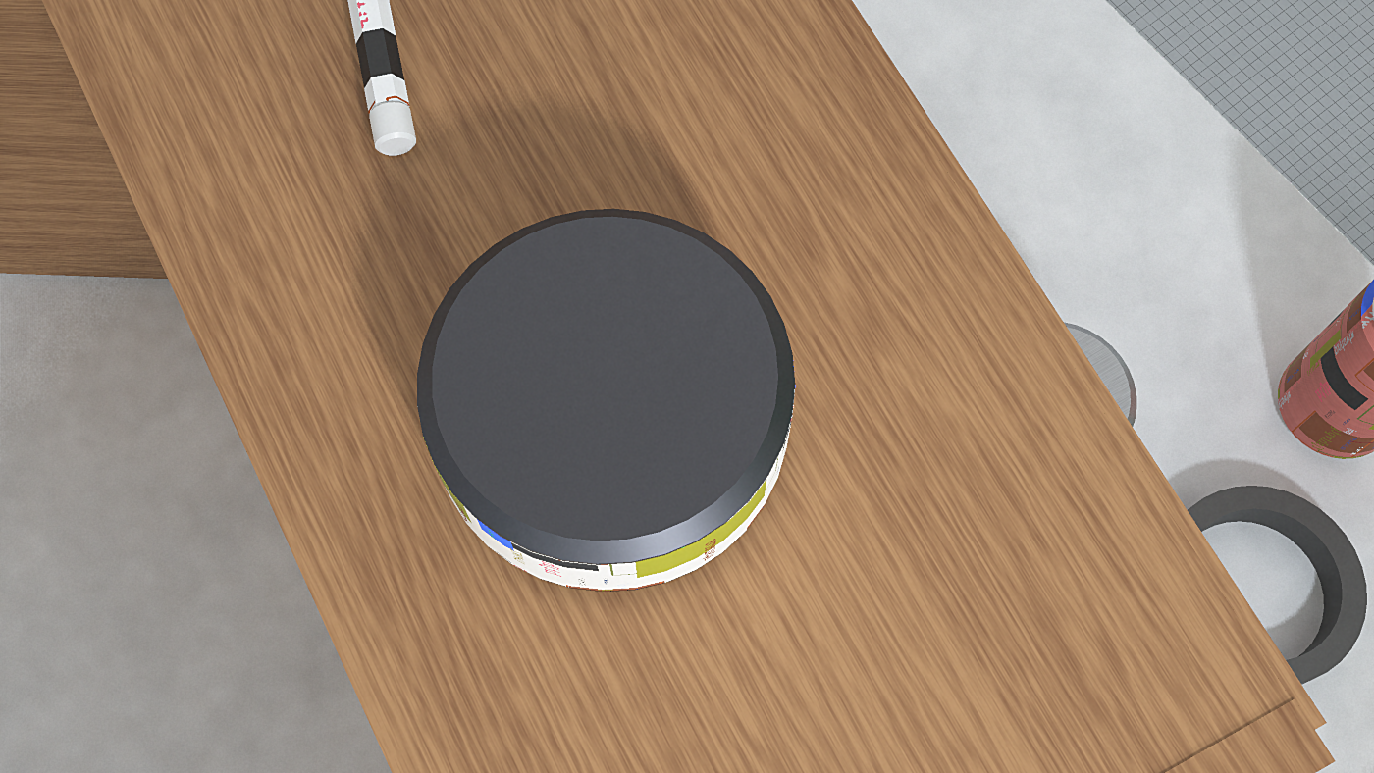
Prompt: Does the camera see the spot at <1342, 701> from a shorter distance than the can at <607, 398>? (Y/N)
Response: N

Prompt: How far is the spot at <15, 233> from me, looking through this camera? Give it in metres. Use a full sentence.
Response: In this image, the depth of the spot at <15, 233> is roughly 0.813 m.

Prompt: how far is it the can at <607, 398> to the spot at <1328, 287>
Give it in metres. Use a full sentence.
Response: Measured in 3D, the distance from the can at <607, 398> to the spot at <1328, 287> is 0.628 m.

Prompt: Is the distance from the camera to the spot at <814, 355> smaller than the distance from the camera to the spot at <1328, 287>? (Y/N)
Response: Y

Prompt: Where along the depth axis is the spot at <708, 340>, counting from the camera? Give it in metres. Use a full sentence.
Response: From where the picture was taken, the spot at <708, 340> is about 0.357 m away.

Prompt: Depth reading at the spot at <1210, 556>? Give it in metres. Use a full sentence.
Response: The depth of the spot at <1210, 556> is 0.376 m.

